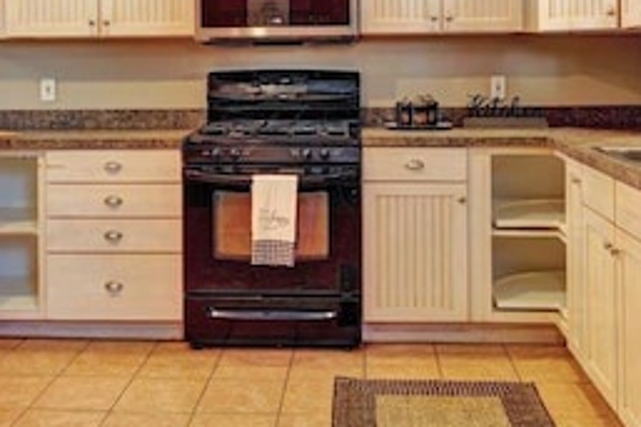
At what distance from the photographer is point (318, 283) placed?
12.5ft

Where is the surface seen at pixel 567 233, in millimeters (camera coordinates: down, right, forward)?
(61, 940, 3581)

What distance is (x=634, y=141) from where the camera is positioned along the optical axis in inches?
139

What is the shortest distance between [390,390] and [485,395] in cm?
34

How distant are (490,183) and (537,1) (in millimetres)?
857

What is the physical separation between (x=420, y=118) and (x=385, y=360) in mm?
1129

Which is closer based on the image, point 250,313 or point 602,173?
point 602,173

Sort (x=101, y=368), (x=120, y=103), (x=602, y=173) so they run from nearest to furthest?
(x=602, y=173) → (x=101, y=368) → (x=120, y=103)

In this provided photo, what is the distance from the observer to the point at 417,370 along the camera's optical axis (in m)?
3.66

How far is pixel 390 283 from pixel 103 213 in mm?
1272

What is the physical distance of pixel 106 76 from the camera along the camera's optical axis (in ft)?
13.9

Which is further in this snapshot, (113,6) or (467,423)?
(113,6)

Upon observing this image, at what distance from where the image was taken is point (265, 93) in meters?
4.21

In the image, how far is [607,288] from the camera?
301cm

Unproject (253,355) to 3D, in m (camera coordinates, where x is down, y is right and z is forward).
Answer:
(0.59, -0.29, 3.78)

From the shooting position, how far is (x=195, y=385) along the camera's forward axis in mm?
3419

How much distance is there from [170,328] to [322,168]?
39.2 inches

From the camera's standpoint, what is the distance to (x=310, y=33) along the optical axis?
3.92 m

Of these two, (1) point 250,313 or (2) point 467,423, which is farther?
(1) point 250,313

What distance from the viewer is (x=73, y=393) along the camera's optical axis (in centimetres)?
331

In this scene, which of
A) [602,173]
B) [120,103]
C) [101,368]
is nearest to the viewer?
[602,173]

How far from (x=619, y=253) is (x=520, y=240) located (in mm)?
1409

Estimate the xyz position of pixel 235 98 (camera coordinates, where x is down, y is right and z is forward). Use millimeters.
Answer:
(-561, -416, 4214)
